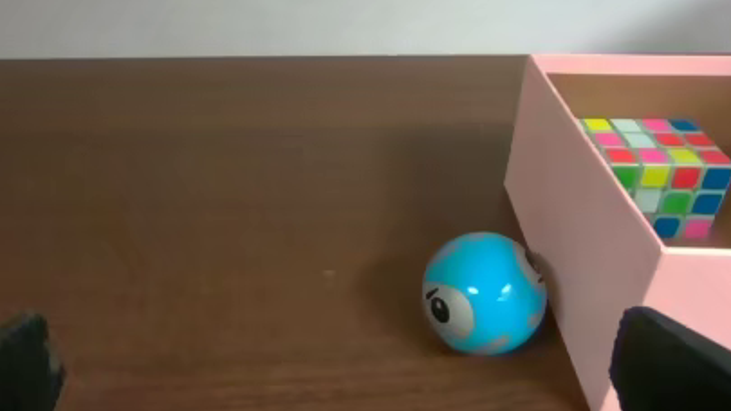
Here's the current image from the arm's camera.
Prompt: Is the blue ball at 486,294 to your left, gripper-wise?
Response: No

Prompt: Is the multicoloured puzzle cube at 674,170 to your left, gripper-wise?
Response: No

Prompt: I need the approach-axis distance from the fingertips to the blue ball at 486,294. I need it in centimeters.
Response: 13.5 cm forward.

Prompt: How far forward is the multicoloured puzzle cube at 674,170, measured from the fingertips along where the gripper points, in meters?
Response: 0.229 m or so.

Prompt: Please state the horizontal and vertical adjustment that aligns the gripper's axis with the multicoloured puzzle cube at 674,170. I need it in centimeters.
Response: Go 19.7 cm right and 9.8 cm down.

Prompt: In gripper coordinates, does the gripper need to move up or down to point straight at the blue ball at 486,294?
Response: Move down.

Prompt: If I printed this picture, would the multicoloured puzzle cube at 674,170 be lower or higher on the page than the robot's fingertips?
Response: The multicoloured puzzle cube at 674,170 is higher in the picture.

